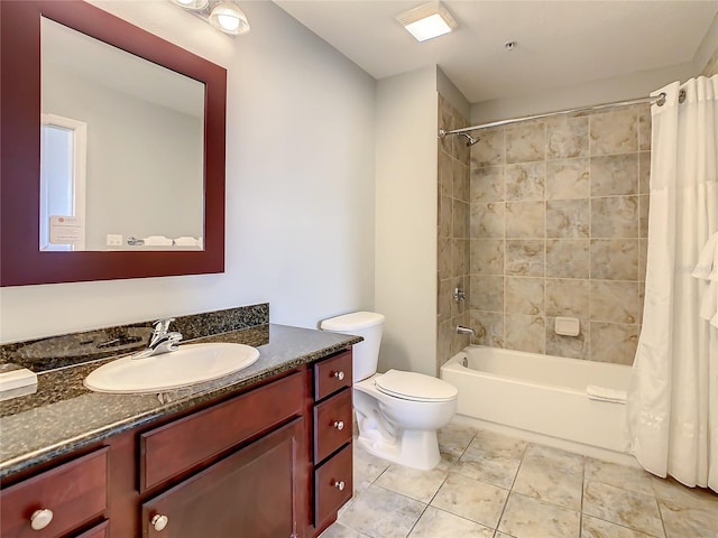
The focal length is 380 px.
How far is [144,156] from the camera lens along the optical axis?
1.39m

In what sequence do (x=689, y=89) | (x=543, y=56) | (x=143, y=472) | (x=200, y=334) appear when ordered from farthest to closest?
(x=543, y=56) > (x=689, y=89) > (x=200, y=334) > (x=143, y=472)

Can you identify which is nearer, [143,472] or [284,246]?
[143,472]

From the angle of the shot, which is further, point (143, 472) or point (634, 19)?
point (634, 19)

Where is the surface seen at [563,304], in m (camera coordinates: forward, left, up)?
(2.95, -1.60, -0.28)

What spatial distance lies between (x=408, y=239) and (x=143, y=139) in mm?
1755

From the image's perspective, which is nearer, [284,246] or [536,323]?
[284,246]

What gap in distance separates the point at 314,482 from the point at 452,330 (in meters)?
1.76

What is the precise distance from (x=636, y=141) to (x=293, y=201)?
2.47 m

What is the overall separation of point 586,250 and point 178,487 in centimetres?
297

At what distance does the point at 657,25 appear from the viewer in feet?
6.77

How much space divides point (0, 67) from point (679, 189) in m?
2.81

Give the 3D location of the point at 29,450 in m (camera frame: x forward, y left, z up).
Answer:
(0.68, 0.59, -0.33)

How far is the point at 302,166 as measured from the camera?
2100mm

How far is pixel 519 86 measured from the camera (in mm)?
2900

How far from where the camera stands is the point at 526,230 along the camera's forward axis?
3053 mm

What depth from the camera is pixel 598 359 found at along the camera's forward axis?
283 centimetres

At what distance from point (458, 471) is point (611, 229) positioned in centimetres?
204

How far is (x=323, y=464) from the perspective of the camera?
1.45 metres

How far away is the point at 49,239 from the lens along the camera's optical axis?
115cm

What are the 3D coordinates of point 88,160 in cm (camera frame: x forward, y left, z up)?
(124, 89, 36)

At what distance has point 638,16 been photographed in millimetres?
1984

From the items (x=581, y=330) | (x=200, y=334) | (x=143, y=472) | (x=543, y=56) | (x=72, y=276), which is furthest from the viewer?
(x=581, y=330)
